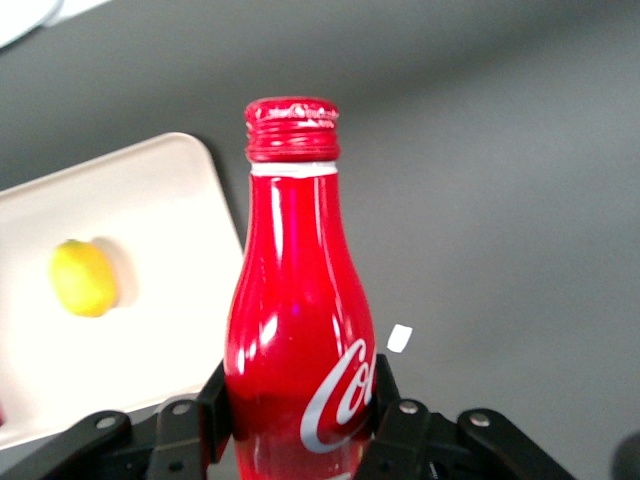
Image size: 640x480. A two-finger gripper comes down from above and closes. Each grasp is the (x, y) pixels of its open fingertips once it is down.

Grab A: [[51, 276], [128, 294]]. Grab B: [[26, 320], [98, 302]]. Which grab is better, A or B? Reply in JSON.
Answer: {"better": "A", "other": "finger_hits_object"}

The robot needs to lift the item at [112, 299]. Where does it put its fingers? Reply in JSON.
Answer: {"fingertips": [[74, 235], [103, 320]]}

